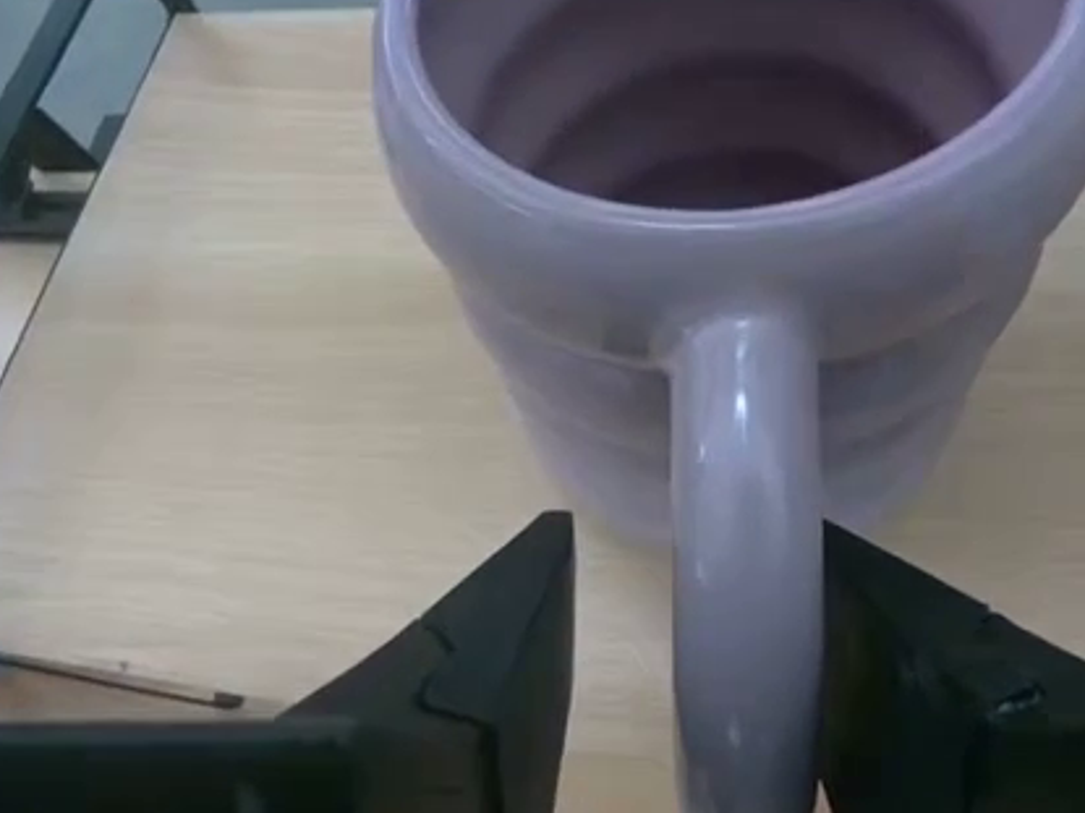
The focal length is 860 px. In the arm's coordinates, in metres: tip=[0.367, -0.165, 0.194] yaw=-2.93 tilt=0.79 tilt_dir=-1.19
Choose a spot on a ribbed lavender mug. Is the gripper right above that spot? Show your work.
Ribbed lavender mug: pixel (749, 124)
Where the gripper would land: (671, 537)
Error right in the picture ≈ 0.016 m
Error up in the picture ≈ 0.080 m
Picture right, in the arm's axes = (cos(yaw), sin(yaw)) = (cos(-2.93), sin(-2.93)) = (-0.978, -0.210)
Picture up, in the arm's axes = (-sin(yaw), cos(yaw)) = (0.210, -0.978)
Move = error right × picture right + error up × picture up = 0.016 × (-0.978, -0.210) + 0.080 × (0.210, -0.978) = (0.001, -0.082) m
Target = tip + move = (0.367, -0.165) + (0.001, -0.082) = (0.368, -0.247) m
Length of the move = √(0.001² + (-0.082)²) = 0.082 m
Lined up (within 0.02 m)? 0.082 ≥ 0.02, so no
